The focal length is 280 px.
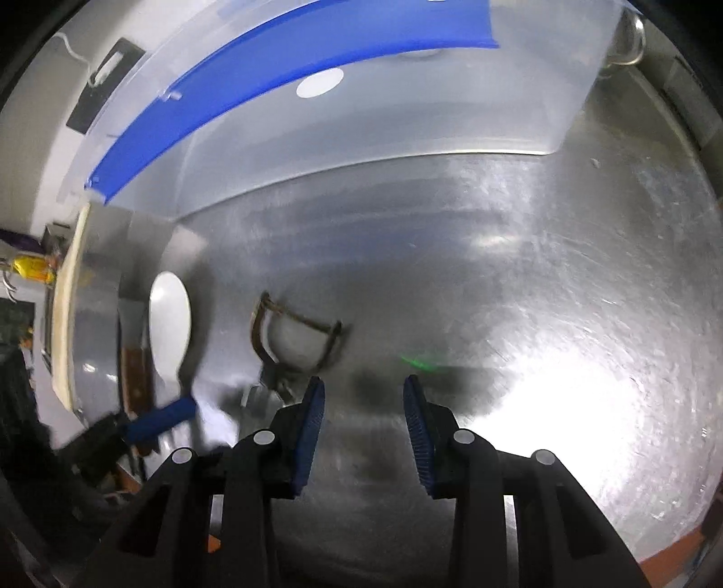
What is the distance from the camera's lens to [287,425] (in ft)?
0.29

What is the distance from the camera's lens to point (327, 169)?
0.538 feet

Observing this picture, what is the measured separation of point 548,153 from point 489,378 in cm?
13.6

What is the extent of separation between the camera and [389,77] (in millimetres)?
163

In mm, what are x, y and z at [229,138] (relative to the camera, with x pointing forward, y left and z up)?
(210, 126, 166)

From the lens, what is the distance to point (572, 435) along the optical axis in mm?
100

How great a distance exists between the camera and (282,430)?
8.6 centimetres

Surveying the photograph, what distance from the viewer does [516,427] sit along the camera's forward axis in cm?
11.2

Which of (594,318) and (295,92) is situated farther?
(295,92)

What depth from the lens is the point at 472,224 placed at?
134 mm

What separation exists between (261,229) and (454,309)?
0.449 ft

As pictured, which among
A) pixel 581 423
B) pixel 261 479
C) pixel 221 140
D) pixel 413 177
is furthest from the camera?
pixel 221 140

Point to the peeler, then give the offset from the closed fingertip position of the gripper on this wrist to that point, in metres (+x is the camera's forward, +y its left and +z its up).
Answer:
(295, 343), offset (0.033, 0.039, 0.018)

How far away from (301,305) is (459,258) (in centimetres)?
9.3

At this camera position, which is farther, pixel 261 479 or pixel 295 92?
pixel 295 92

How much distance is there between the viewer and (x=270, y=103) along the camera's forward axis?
20.2cm

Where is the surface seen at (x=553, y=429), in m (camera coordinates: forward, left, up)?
(0.105, -0.096, -0.058)

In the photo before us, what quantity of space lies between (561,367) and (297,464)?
12.4cm
